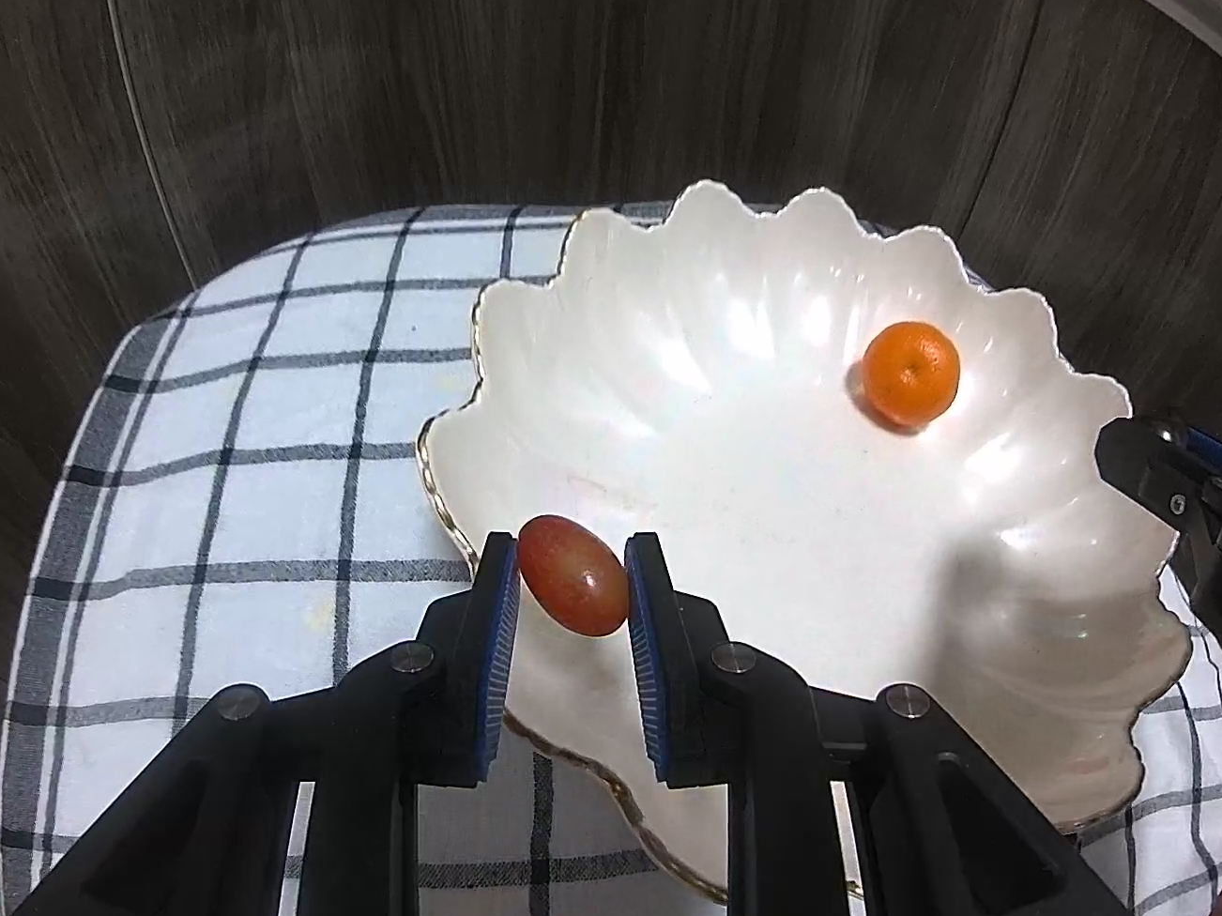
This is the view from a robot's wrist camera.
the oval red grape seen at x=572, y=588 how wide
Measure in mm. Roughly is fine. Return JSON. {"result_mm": 18}
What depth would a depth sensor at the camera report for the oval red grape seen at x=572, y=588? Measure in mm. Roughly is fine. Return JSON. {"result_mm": 107}
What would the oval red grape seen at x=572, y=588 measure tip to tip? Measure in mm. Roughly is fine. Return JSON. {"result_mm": 28}
